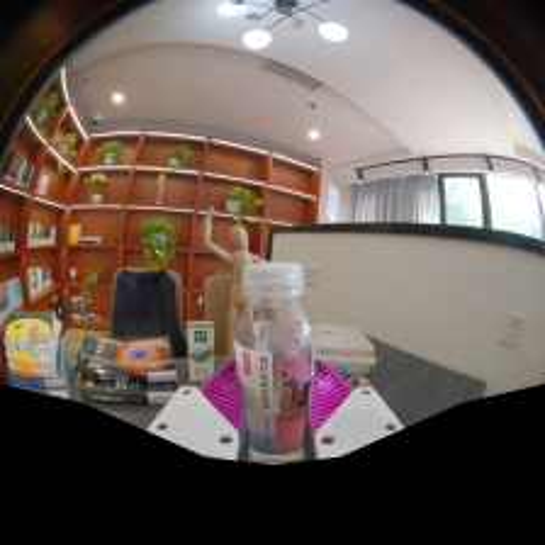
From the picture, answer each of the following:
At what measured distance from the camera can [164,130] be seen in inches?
69.87

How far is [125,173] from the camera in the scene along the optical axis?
174.1cm

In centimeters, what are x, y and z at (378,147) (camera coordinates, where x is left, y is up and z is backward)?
(-131.0, 155.7, -208.4)

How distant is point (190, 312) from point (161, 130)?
7.085 feet

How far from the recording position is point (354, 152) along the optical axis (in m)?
2.34

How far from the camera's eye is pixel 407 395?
13.44 inches

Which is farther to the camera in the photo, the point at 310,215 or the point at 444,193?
the point at 310,215

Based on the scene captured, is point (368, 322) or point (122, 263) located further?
point (122, 263)

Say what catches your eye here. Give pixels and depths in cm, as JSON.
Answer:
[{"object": "dark table", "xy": [414, 378], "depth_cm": 40.6}]

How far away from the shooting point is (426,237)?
0.54 m

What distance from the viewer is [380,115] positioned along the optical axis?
4.518ft

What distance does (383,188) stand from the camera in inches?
96.93

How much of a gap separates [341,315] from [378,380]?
1.470ft

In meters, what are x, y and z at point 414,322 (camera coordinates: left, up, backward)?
(-0.458, -0.166, -0.564)

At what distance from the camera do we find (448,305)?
1.505 ft

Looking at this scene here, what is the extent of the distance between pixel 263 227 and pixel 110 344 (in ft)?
7.32

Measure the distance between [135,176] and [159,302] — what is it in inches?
71.98
